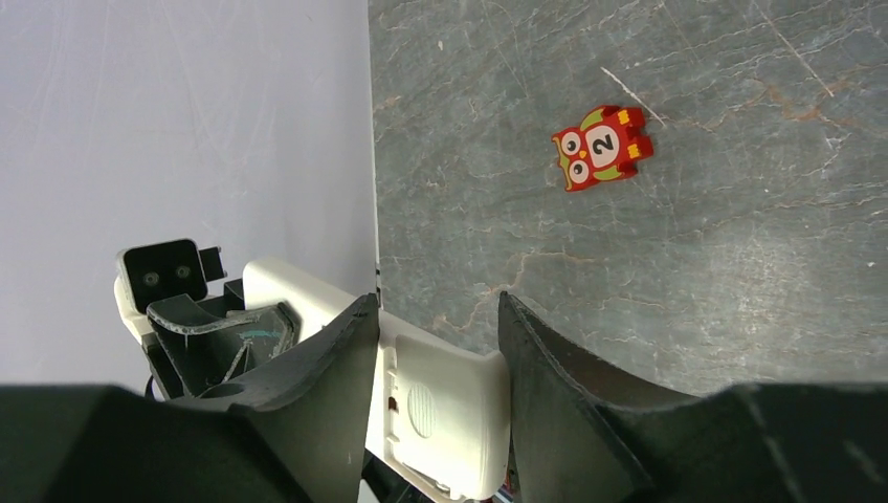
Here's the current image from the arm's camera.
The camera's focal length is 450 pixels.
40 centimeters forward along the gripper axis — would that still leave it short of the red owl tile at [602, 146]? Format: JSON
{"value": false}
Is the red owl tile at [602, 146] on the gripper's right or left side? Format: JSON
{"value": "right"}
